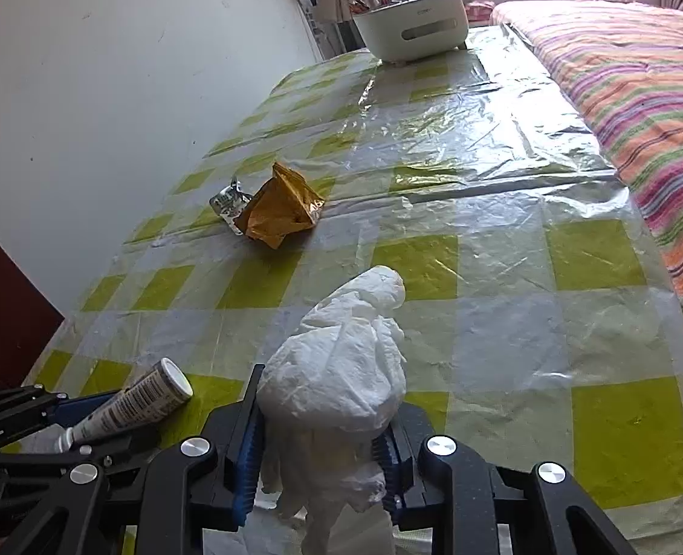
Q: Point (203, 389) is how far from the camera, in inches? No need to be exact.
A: 8 in
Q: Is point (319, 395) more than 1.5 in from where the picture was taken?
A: Yes
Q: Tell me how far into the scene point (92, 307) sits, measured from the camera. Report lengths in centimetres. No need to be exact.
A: 34 cm
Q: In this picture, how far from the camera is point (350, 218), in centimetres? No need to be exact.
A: 29 cm
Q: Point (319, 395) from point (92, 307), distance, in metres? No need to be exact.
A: 0.37 m
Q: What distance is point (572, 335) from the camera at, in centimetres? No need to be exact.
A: 15 cm
